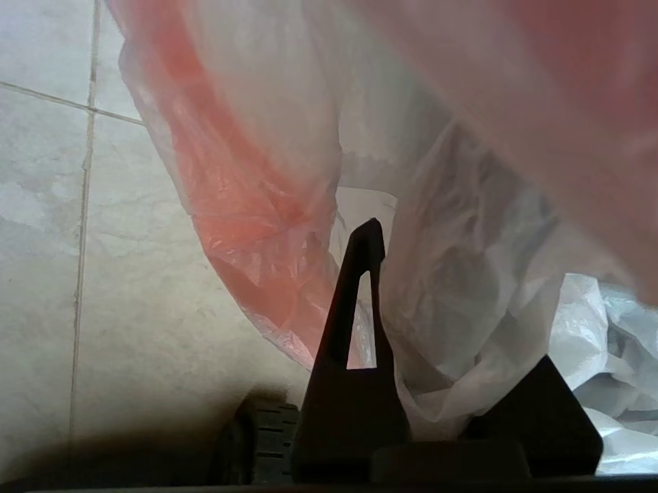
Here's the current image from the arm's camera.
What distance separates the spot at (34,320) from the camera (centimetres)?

Close to 41.2 centimetres.

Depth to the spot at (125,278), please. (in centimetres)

It's roughly 39.6 centimetres from the lens.

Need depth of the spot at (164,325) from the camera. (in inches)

Around 17.0 inches.

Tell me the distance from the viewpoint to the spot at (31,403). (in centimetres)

Roughly 47.1 centimetres from the viewpoint.

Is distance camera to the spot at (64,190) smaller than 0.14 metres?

no

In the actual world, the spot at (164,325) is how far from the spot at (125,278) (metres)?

Estimated: 0.062 metres.

